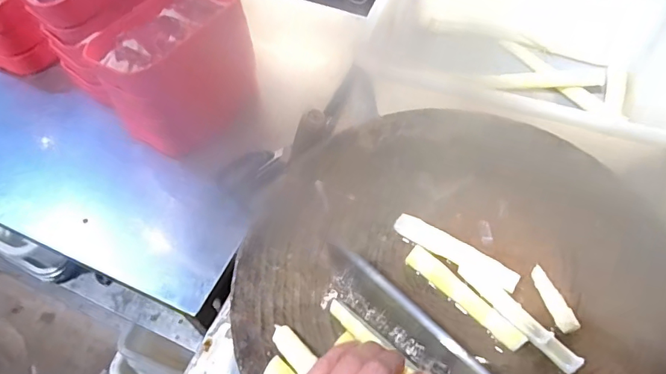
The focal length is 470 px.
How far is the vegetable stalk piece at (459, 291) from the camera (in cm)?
41.2
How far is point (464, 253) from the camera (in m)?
0.430
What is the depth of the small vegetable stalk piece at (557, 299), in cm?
40.7
